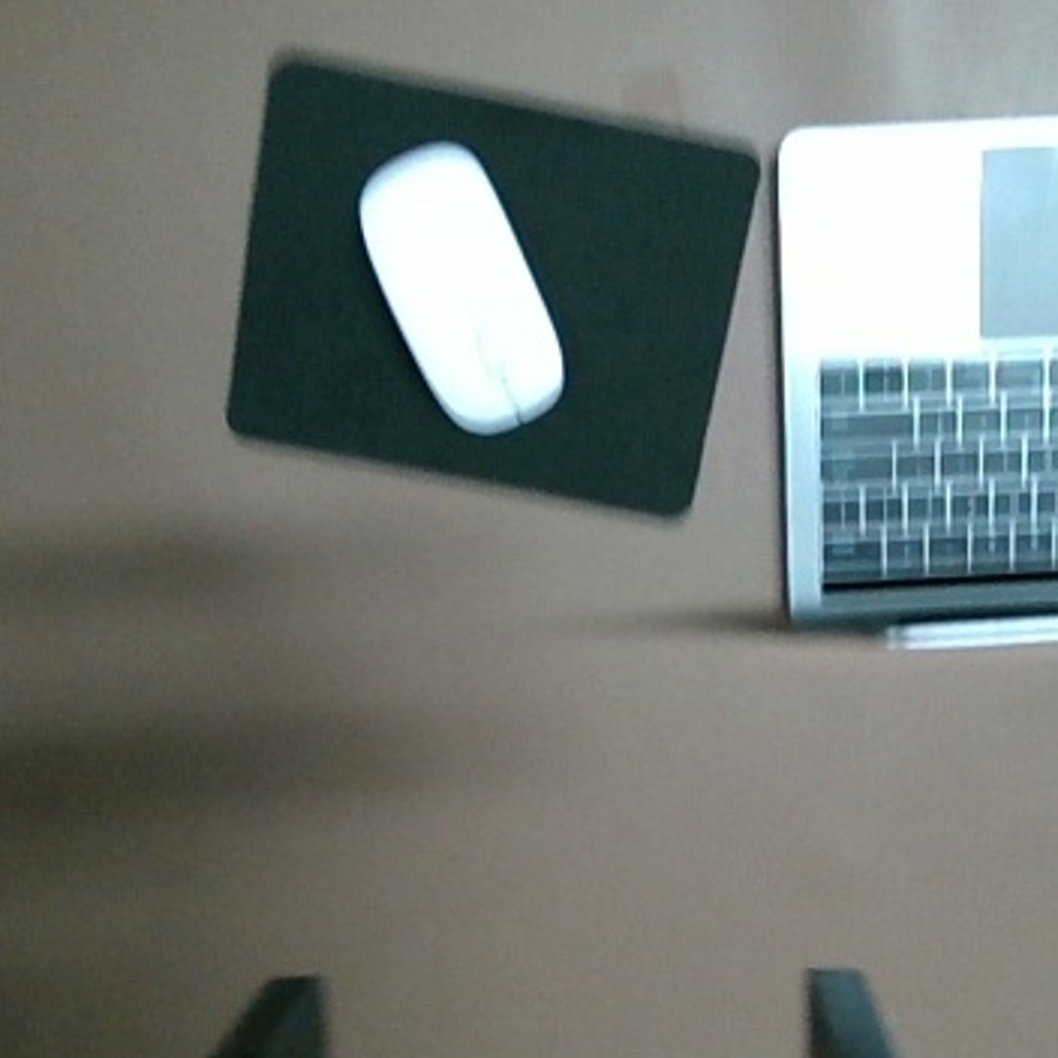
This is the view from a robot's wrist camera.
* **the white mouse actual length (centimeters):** 12.1
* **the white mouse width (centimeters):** 5.7
